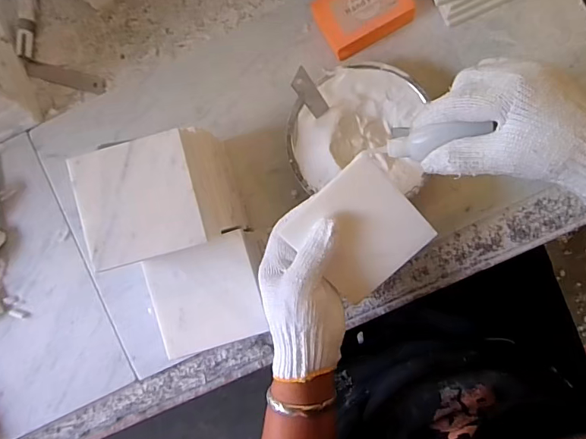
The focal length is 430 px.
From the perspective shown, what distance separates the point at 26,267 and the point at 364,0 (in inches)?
18.45

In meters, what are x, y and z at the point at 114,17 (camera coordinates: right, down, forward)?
(-0.201, -0.232, 0.538)

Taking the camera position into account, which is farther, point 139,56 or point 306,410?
point 139,56

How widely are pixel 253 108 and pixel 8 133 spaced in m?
0.270

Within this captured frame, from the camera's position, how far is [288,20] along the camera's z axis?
0.494 meters

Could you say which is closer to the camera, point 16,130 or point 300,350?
point 300,350

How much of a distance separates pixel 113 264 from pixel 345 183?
208 millimetres

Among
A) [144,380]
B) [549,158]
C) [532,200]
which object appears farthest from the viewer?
[144,380]

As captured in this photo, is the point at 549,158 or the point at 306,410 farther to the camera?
the point at 306,410

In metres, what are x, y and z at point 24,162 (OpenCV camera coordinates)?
(-0.296, -0.063, 0.538)

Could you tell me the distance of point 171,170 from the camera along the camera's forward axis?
0.386 m

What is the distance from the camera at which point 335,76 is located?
0.436 meters

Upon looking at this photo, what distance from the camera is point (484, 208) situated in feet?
1.457

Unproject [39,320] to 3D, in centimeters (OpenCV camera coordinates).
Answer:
(-27.5, 11.2, 52.3)

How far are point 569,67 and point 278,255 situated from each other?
0.370 metres

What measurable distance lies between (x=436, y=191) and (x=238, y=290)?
0.227 meters

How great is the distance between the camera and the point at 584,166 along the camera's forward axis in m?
0.262

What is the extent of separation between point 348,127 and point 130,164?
0.202 metres

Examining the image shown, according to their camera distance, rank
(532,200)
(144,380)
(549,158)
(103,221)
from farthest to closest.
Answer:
1. (144,380)
2. (532,200)
3. (103,221)
4. (549,158)

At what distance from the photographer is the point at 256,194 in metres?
0.485

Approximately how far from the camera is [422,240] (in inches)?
14.79

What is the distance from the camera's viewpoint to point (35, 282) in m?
0.527

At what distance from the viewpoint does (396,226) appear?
371mm
